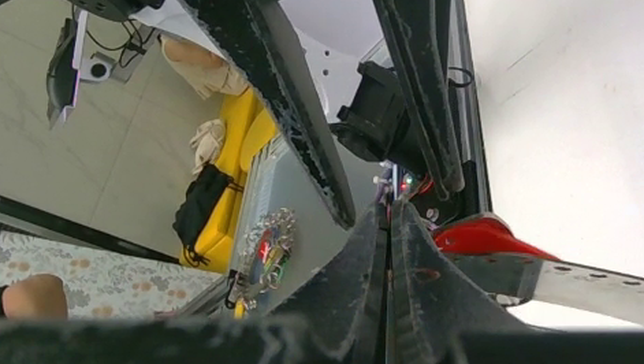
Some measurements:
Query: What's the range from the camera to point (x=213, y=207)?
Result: 2659 mm
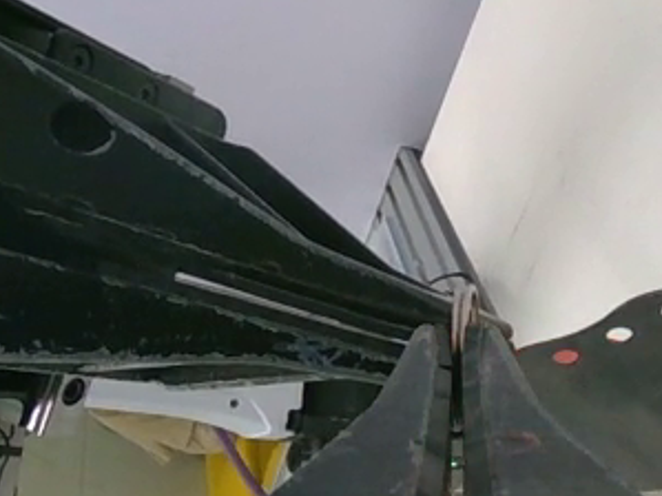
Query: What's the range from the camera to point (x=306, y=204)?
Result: 192 mm
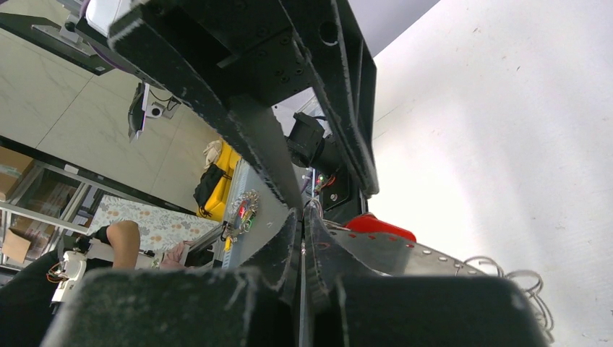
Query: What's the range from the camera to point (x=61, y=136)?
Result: 2348 mm
